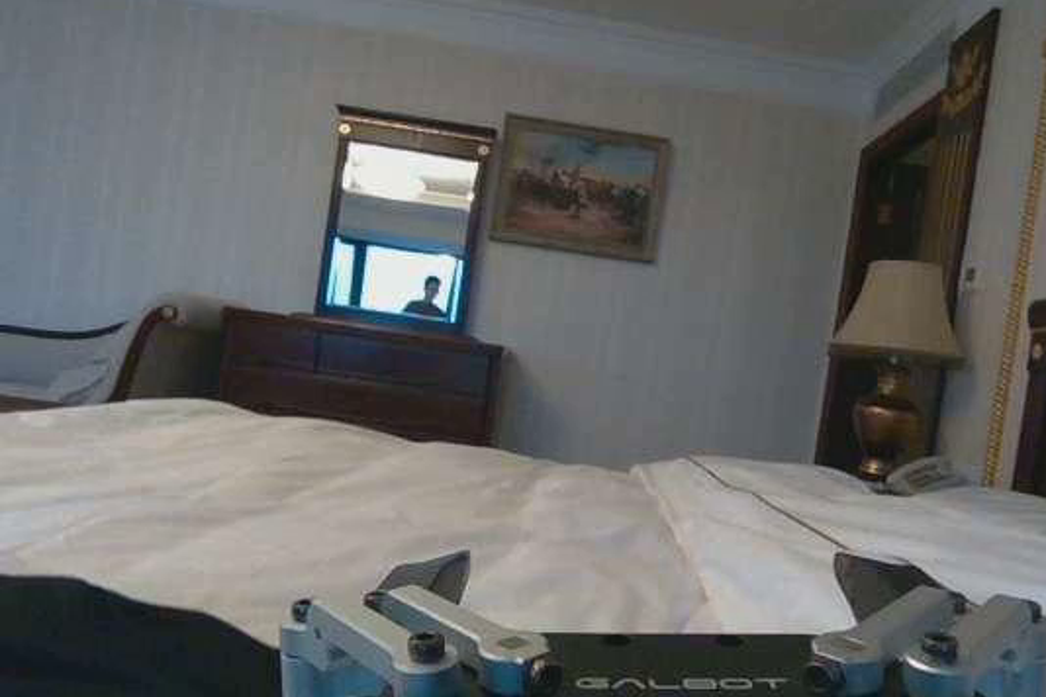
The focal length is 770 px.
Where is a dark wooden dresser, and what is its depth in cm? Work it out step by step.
Pixel: (424, 386)
Endpoints: (224, 358), (495, 396)
Apparent size = sqrt((495 - 224)**2 + (396 - 358)**2) = 274 px
Actual size ~ 111.5 cm
Distance = focal length * actual size / apparent size = 770 * 111.5 / 274 = 313.3 cm
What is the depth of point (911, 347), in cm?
235.6
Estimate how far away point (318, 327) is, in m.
3.15
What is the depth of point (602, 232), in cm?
372.2
